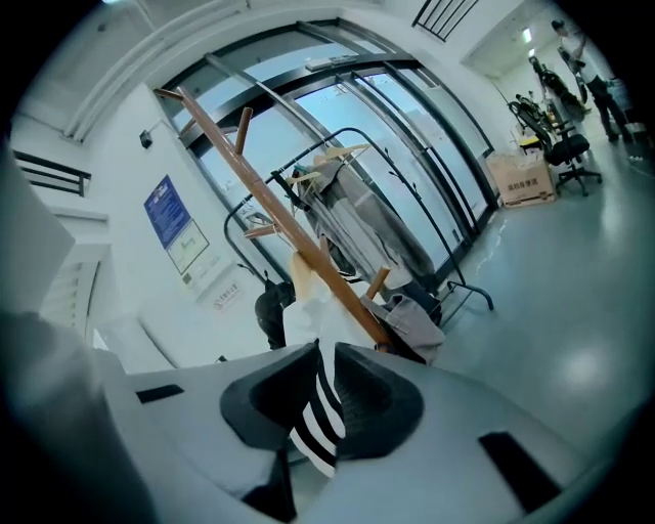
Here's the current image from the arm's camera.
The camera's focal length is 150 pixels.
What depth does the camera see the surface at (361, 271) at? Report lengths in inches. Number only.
37.9
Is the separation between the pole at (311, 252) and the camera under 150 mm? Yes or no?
no
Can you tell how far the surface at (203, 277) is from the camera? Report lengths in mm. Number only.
771
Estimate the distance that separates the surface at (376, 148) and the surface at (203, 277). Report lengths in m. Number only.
1.304
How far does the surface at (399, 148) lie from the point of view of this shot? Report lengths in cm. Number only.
123.2
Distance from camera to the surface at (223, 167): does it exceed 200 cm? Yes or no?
no
